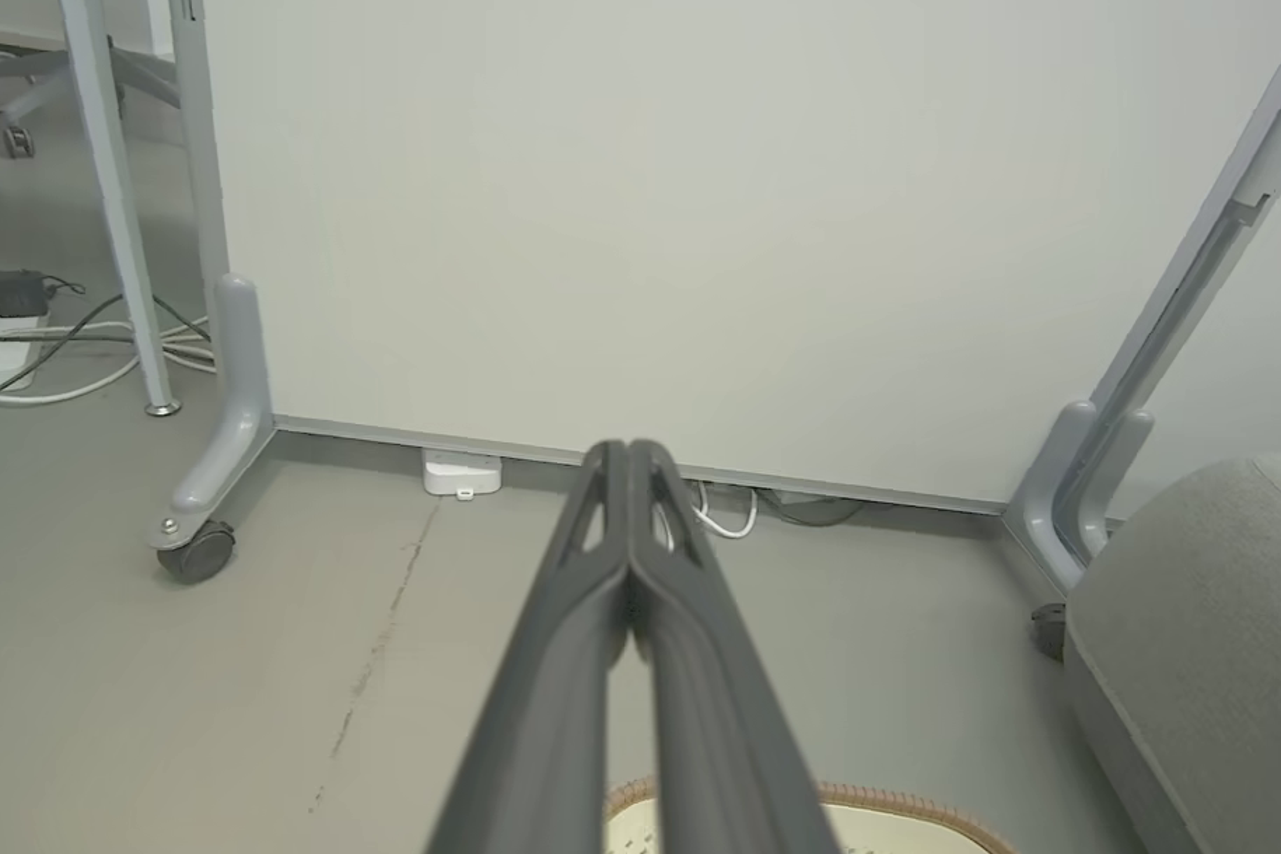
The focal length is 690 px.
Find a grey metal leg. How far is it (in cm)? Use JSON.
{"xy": [245, 422], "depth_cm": 74.1}
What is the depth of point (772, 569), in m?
0.819
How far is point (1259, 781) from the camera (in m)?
0.436
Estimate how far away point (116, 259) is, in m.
0.786
